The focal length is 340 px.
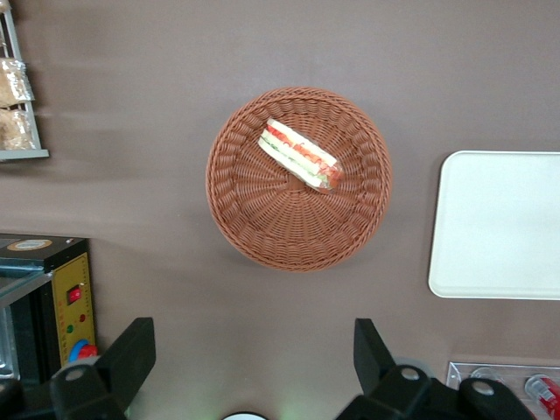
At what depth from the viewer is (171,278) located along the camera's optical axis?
639mm

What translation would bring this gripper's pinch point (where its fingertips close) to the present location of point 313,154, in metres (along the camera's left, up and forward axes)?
(-0.055, 0.135, 0.305)

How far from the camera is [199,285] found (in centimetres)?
64.0

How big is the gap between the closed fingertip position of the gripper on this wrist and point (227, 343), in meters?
0.55

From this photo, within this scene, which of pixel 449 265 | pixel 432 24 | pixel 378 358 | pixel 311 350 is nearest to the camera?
pixel 378 358

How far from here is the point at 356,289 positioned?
24.83 inches

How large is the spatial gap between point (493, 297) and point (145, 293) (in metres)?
0.65

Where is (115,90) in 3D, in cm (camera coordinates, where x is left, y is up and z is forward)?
(28.0, 20.8, 56.7)

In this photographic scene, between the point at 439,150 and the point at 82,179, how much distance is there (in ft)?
2.05

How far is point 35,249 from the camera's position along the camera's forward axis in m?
0.55

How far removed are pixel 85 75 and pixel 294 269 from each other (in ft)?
1.56

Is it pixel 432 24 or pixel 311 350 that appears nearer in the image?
pixel 432 24

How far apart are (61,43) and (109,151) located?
18.5cm

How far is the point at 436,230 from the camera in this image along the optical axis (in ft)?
1.97

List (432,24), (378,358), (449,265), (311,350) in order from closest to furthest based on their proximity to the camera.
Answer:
(378,358) < (432,24) < (449,265) < (311,350)

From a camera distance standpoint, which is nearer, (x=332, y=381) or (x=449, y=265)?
(x=449, y=265)

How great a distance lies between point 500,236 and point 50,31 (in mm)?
837

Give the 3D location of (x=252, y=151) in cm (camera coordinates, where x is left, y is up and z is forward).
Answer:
(5.0, 10.6, 57.2)

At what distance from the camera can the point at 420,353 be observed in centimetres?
65.6

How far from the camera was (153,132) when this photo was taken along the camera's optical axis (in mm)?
580

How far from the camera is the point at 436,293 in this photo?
619 mm

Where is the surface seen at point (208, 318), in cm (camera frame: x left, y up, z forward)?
(14.2, -20.2, 65.4)

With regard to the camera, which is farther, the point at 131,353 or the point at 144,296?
the point at 144,296

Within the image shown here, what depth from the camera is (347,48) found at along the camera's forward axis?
54.1 centimetres

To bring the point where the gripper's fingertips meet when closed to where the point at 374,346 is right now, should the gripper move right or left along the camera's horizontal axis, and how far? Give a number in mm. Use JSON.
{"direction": "right", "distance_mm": 45}

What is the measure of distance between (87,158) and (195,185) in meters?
0.20

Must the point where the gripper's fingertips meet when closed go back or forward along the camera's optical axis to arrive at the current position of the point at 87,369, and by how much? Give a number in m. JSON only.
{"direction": "back", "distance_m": 0.056}
